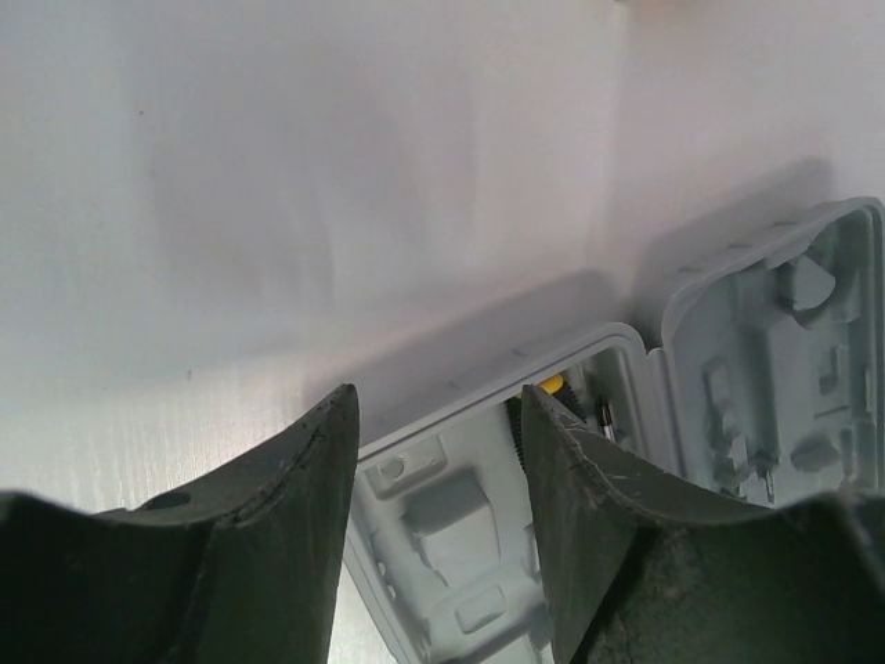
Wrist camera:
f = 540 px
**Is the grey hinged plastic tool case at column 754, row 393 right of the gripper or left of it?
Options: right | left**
right

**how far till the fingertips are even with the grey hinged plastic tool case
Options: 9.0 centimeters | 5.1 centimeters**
5.1 centimeters

